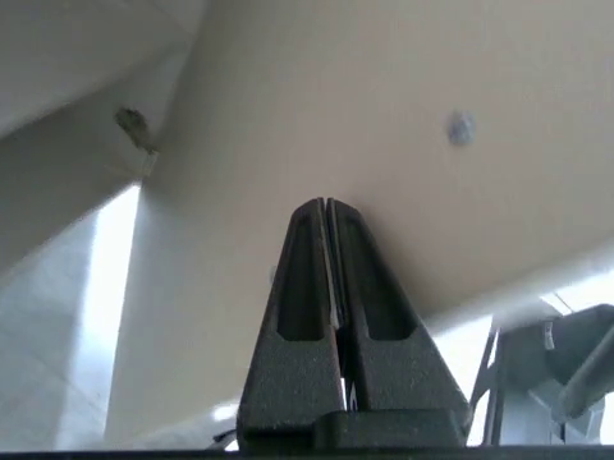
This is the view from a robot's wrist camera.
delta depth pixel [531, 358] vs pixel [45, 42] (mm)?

approximately 57 mm

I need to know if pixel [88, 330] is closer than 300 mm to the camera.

no

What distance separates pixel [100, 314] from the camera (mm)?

approximately 664 mm

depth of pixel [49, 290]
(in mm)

approximately 635 mm

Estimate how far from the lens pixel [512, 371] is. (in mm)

approximately 414 mm

